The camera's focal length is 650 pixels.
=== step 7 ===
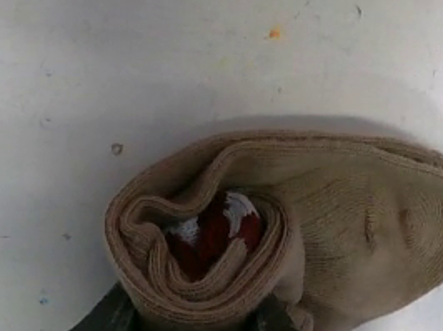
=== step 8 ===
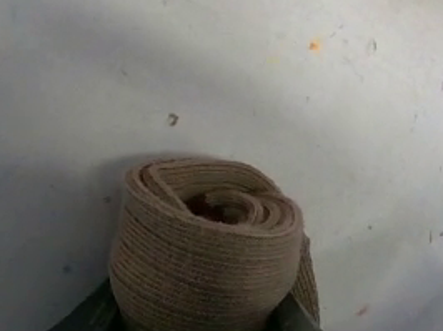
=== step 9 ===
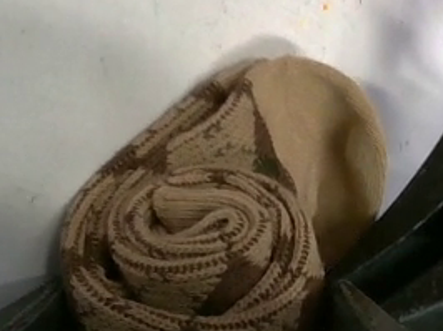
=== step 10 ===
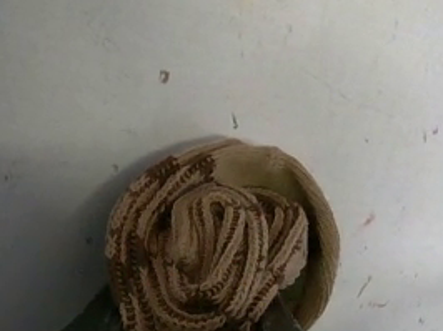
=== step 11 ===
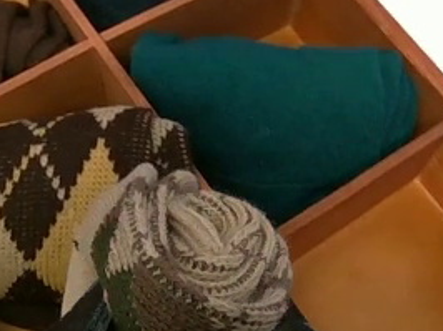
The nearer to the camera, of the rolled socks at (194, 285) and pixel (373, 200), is the rolled socks at (194, 285).
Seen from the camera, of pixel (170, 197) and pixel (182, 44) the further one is pixel (182, 44).
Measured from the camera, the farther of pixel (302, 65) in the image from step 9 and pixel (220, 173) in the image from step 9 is pixel (302, 65) in the image from step 9.
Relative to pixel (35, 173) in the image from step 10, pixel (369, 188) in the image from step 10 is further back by 82 millimeters.
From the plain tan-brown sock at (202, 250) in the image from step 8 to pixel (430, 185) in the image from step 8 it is 125 millimeters.
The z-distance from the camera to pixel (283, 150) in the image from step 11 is 201 millimeters.
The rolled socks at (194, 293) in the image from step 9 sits 134 millimeters from the camera.
